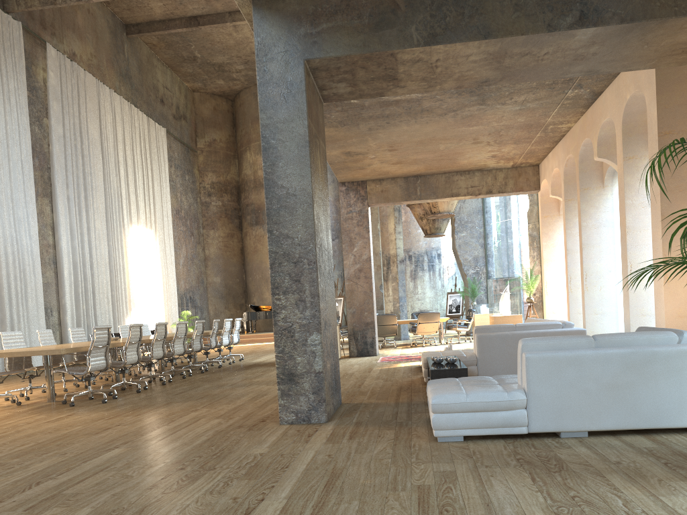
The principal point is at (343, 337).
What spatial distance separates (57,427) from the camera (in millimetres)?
6043

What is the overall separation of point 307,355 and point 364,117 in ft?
15.8

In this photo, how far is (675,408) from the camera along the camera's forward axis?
4.12 m

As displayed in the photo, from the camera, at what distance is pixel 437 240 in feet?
85.9

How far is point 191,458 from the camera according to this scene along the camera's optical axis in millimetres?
4303

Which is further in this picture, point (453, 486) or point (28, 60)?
point (28, 60)

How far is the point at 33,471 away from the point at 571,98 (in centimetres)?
817

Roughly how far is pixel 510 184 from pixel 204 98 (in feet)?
64.0

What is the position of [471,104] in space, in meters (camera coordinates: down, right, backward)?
(-3.32, 1.83, -8.41)

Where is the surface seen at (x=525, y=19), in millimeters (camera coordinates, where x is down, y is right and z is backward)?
(-2701, 1549, -5014)

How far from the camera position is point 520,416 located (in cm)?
424

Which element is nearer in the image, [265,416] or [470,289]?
[265,416]

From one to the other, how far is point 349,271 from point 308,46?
786 cm

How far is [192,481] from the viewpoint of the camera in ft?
12.0

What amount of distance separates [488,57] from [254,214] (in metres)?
22.7

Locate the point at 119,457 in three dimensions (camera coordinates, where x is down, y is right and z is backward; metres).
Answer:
(0.91, -1.70, -4.47)

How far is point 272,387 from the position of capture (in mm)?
8308

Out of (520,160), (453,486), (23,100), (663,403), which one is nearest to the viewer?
(453,486)

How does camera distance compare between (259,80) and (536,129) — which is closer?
(259,80)

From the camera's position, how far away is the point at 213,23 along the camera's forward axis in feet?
66.7

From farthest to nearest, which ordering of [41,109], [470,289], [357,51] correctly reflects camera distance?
1. [470,289]
2. [41,109]
3. [357,51]

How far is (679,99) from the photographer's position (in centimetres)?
653

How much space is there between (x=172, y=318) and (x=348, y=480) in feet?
67.7
